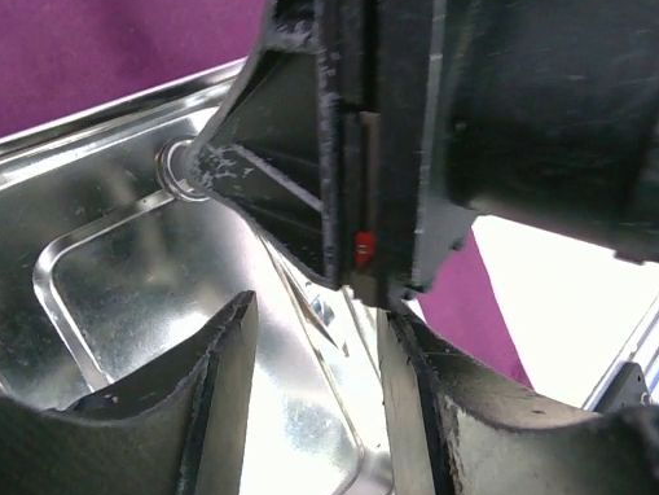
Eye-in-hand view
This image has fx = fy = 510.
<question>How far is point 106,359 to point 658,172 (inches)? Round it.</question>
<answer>Approximately 7 inches.</answer>
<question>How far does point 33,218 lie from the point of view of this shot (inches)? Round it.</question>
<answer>Maybe 7 inches.</answer>
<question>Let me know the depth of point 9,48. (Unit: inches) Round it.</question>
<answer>The camera is 7 inches from point 9,48.</answer>
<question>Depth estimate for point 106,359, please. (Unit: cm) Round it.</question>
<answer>Roughly 19 centimeters.</answer>
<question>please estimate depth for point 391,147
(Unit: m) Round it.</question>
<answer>It's 0.09 meters away.</answer>
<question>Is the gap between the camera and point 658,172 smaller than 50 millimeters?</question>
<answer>No.</answer>
